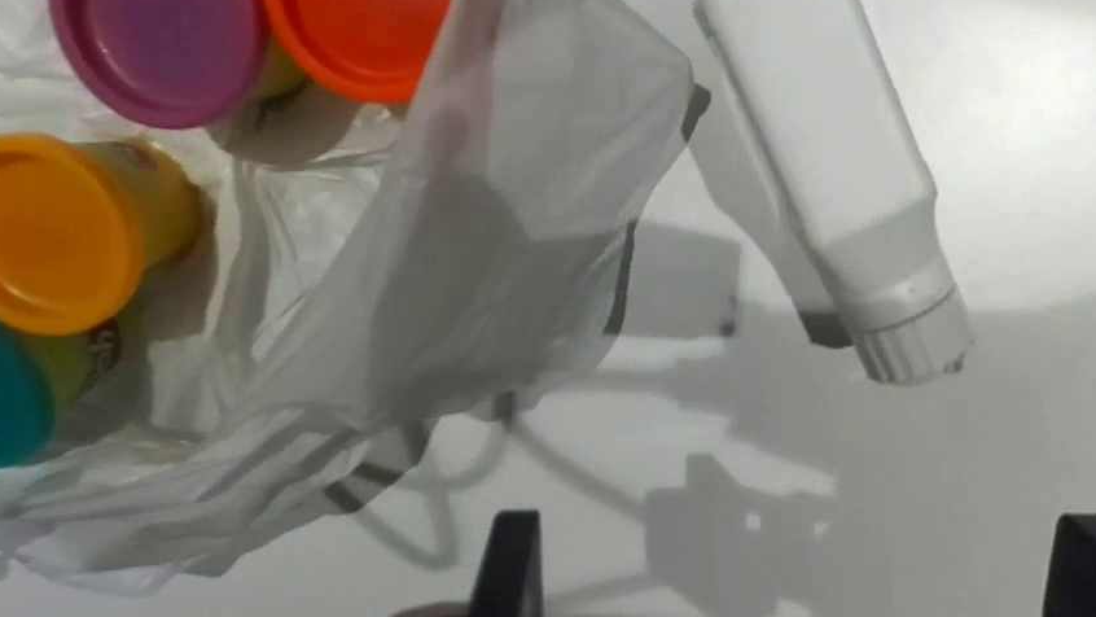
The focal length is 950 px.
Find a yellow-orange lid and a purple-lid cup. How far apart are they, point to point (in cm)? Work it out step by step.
Yellow-orange lid: pixel (30, 206), depth ≈ 24.2 cm
Purple-lid cup: pixel (157, 5), depth ≈ 22.1 cm
Offset across the image ≈ 6.0 cm
Depth offset = 24.2 − 22.1 = 2.1 cm
Straight-line distance = √(offset across the image² + depth offset²) = √(6.0² + 2.1²) = 6.4 cm
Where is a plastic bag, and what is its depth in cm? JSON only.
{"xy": [393, 294], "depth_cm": 21.9}
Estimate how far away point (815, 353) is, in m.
0.299
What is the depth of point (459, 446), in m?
0.318
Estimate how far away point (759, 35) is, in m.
0.213
